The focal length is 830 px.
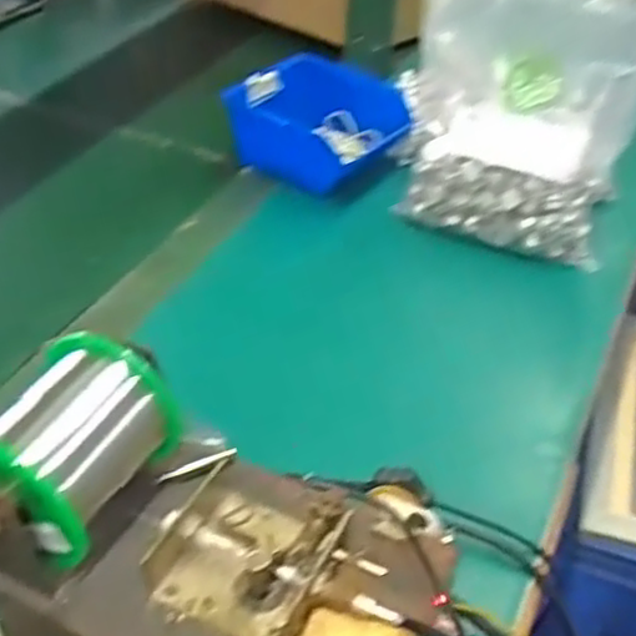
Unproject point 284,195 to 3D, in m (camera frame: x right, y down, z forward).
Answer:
(-0.028, -0.103, 0.719)

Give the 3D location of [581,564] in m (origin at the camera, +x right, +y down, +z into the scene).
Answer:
(0.305, 0.285, 0.927)

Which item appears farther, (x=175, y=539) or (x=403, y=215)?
(x=403, y=215)

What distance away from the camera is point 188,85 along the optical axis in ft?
3.31

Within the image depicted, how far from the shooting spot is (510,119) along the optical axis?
672mm

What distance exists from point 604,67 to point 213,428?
0.41 meters

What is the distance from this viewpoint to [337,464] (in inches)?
26.41

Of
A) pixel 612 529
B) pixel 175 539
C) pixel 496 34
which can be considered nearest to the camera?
pixel 175 539

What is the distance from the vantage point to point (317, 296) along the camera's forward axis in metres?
0.68

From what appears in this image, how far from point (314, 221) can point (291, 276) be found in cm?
5.2

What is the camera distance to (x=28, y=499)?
12.33 inches

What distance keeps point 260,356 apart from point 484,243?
20.3 cm

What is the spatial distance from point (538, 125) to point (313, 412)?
288mm

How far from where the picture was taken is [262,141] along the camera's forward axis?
736mm

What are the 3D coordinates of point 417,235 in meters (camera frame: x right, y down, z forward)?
(0.081, -0.066, 0.683)

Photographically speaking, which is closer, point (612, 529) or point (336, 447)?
point (336, 447)

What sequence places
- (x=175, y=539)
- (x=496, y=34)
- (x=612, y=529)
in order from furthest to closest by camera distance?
(x=612, y=529), (x=496, y=34), (x=175, y=539)

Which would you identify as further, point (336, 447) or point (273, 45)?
point (273, 45)

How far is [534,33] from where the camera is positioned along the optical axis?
2.120 feet

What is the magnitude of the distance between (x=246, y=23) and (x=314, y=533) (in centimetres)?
81.0

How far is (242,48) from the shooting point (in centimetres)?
101.5

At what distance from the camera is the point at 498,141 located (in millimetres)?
676

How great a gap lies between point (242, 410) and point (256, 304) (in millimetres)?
88
